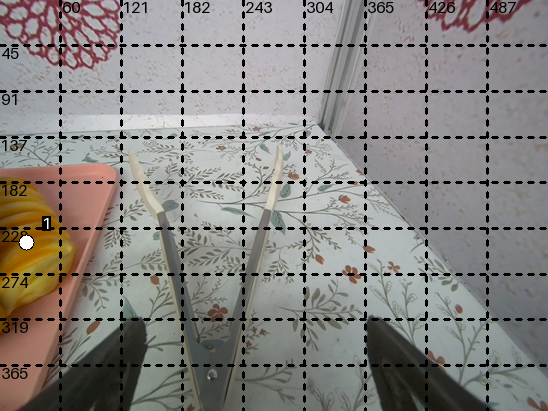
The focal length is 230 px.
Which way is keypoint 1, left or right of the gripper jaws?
left
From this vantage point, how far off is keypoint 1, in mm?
171
